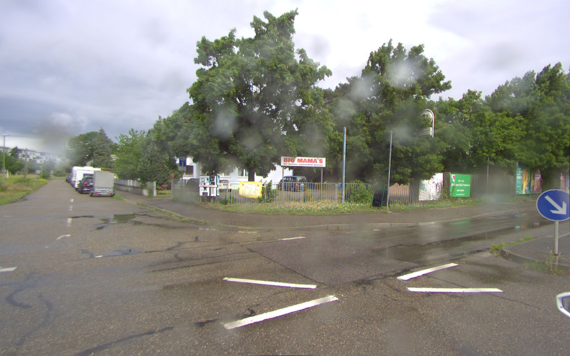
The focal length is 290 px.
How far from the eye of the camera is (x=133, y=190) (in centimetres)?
2804

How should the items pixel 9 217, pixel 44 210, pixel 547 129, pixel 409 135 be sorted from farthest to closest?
pixel 547 129, pixel 409 135, pixel 44 210, pixel 9 217

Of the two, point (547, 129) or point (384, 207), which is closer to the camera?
point (384, 207)

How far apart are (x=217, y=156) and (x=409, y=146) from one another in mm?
10180

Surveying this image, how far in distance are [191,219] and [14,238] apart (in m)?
4.78

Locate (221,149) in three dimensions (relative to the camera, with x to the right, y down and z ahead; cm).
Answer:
(-348, -157, 1552)

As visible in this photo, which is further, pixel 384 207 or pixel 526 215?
pixel 384 207

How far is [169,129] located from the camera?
14.8m

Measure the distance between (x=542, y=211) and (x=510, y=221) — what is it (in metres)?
0.56

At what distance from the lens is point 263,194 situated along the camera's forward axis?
15551 millimetres

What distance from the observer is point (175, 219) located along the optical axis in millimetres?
11620

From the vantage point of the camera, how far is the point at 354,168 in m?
19.1

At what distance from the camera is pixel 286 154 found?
15578 mm

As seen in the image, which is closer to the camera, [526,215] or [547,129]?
[526,215]

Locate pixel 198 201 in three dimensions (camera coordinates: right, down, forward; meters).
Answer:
(-4.75, 1.09, 15.63)

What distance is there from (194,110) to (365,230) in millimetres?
10868

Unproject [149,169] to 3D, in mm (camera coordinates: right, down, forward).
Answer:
(-11512, -829, 24429)

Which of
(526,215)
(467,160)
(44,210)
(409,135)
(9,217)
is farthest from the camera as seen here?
(467,160)

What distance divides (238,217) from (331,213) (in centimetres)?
373

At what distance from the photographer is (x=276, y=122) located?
14828 millimetres

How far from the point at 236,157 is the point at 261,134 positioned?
1912mm

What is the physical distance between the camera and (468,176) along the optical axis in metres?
20.9

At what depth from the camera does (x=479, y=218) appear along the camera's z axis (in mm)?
6452
